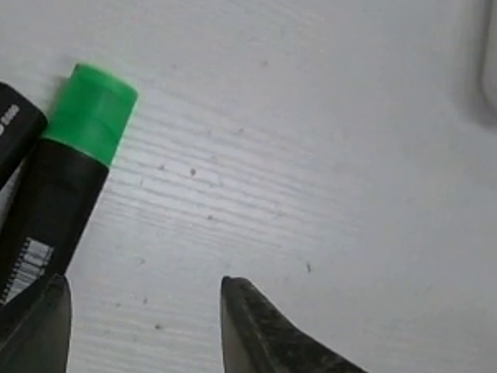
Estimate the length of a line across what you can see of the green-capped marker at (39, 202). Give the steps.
Physical size ≈ 2.7 cm
Opposite edges: (14, 192), (86, 221)
Size in the image = √((86 − 14)² + (221 − 192)²) = 78 px
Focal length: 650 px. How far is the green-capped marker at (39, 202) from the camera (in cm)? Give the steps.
Depth = focal length × physical size ÷ size in the image = 650 × 2.7 ÷ 78 = 22.5 cm
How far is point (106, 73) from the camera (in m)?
0.23
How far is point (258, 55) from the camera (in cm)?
28.1
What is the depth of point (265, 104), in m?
0.28
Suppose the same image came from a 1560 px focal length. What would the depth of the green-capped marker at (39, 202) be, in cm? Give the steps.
Depth = focal length × physical size ÷ size in the image = 1560 × 2.7 ÷ 78 = 54.0 cm
